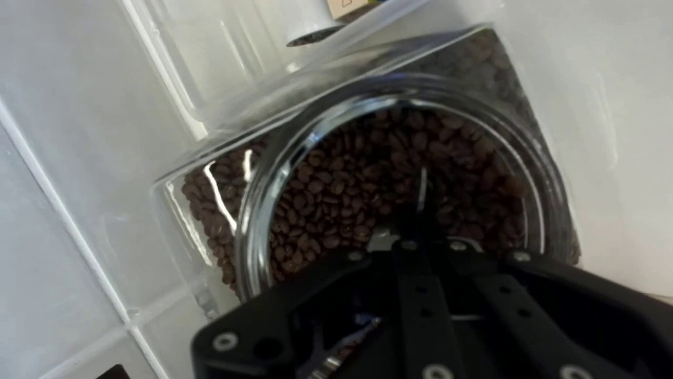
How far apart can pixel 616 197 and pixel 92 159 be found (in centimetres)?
33.0

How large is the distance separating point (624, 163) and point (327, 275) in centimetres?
20.5

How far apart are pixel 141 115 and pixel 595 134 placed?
0.976 ft

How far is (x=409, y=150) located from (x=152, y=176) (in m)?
0.200

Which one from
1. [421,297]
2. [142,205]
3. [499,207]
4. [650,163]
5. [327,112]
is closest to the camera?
[421,297]

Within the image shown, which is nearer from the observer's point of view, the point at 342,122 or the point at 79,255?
the point at 342,122

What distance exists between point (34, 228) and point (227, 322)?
0.684 ft

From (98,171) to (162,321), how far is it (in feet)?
0.363

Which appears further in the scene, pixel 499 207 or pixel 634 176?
pixel 634 176

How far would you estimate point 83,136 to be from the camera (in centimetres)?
25.3

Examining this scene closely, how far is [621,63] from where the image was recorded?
203mm

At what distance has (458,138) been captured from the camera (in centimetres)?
15.7

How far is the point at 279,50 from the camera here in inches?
13.20

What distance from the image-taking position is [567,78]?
22.1 cm

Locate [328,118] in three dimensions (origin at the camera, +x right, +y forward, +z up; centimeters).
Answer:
(-0.3, 12.8, 2.4)

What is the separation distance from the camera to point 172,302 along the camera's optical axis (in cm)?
27.4

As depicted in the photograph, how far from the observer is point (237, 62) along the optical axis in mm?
303

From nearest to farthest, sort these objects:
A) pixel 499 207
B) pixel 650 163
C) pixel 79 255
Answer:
1. pixel 499 207
2. pixel 650 163
3. pixel 79 255

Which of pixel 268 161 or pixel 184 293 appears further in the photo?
pixel 184 293

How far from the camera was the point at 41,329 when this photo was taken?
0.225 meters

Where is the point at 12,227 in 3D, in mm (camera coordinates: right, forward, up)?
(-189, 224, -21)

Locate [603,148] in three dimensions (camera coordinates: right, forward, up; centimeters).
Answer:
(15.4, 22.5, 2.5)

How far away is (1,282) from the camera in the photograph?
217mm
